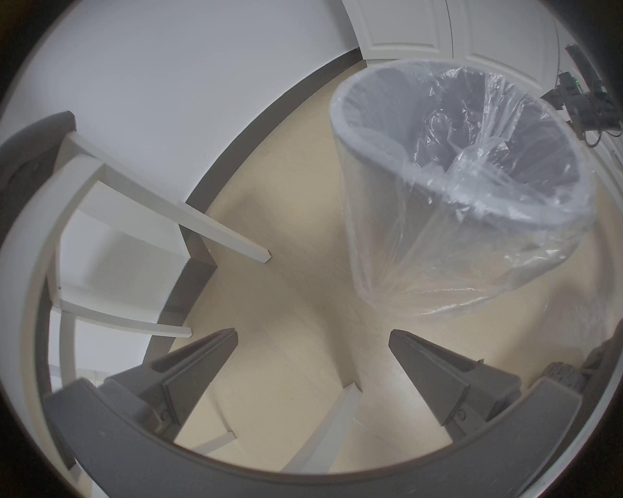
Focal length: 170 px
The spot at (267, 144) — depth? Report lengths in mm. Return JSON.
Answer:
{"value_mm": 602}
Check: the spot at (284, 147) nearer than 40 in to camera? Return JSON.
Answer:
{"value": true}
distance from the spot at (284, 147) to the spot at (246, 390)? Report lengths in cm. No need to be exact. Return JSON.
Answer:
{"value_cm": 74}
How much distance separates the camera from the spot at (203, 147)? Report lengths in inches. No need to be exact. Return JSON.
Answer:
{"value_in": 19}
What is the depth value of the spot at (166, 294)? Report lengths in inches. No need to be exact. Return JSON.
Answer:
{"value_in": 15}
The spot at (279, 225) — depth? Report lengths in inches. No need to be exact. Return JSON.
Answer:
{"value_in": 17}
